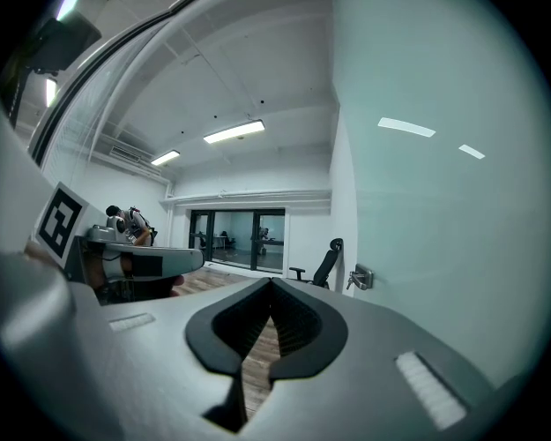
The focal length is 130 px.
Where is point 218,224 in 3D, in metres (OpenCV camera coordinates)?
(-1.732, 0.126, 3.820)

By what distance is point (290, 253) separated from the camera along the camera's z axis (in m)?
2.768

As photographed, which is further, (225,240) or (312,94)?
(225,240)

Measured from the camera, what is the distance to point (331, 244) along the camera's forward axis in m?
1.626

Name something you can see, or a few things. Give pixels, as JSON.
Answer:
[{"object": "handle", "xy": [361, 277]}]

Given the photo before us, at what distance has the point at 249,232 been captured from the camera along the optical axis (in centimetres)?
346.7

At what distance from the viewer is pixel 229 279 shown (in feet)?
9.104

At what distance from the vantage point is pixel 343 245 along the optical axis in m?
1.367

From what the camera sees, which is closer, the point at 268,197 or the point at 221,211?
the point at 268,197

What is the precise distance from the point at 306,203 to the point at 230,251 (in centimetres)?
247.8

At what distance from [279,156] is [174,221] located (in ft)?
12.848

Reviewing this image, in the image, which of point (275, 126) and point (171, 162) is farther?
point (171, 162)

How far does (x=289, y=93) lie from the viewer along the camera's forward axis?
1553 millimetres

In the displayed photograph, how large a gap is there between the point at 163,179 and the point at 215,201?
2.223 meters

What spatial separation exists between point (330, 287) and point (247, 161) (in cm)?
326.0

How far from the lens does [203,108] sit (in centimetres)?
175.5

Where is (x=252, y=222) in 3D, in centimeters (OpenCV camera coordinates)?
(-58.9, 5.8, 337.0)

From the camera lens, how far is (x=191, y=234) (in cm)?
395.9
